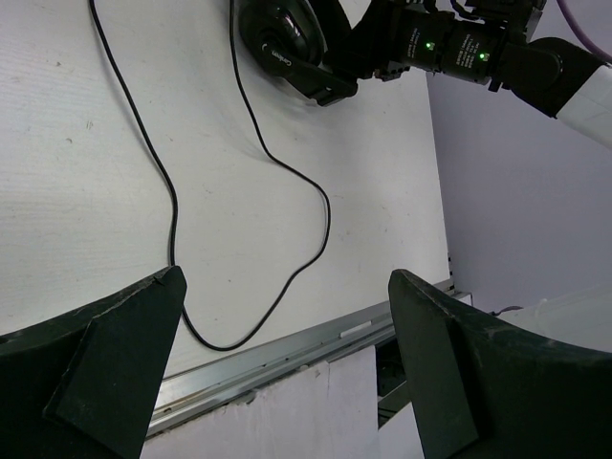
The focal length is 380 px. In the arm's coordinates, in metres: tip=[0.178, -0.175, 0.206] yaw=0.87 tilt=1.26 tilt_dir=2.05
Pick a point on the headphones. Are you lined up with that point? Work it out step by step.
Headphones: at (288, 35)
Going straight down, the gripper lands at: (96, 288)
Offset right in the picture ≈ 0.128 m
Offset up in the picture ≈ 0.250 m
Picture right, in the arm's axes = (cos(yaw), sin(yaw)) = (cos(0.87), sin(0.87)) = (0.645, 0.764)
Picture up, in the arm's axes = (-sin(yaw), cos(yaw)) = (-0.764, 0.645)
Move = offset right × picture right + offset up × picture up = 0.128 × (0.645, 0.764) + 0.250 × (-0.764, 0.645) = (-0.108, 0.259) m
Goal = tip + move = (0.178, -0.175) + (-0.108, 0.259) = (0.070, 0.084) m
Length of the move = √((-0.108)² + 0.259²) = 0.281 m
Lined up (within 0.02 m)? 0.281 ≥ 0.02, so no
